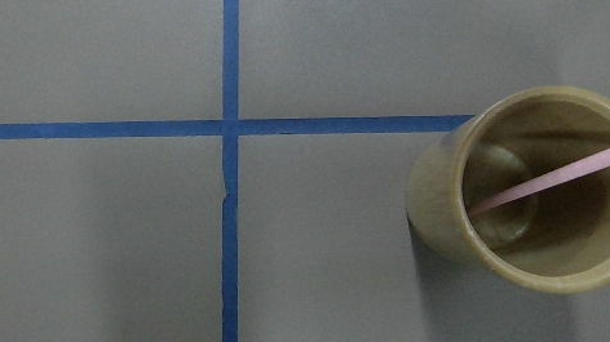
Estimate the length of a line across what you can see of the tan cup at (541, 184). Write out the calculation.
Physical span ~ 8.1 cm
Edge pixels: (504, 278), (580, 90)
Span in the image = sqrt((580 - 504)**2 + (278 - 90)**2) = 203 px
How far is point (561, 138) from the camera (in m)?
0.29
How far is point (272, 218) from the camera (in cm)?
37.4
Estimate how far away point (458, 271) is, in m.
0.36
